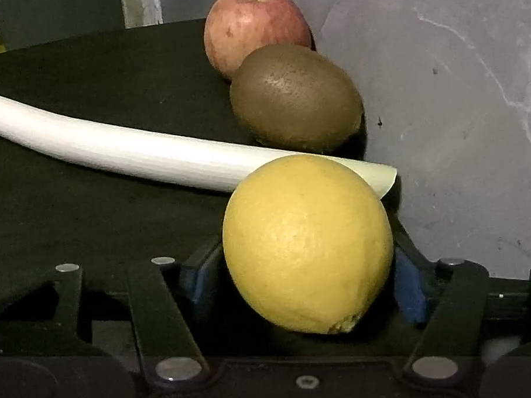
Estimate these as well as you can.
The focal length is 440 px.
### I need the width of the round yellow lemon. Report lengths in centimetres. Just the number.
5.0

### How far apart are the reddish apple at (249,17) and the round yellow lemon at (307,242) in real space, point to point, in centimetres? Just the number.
16.3

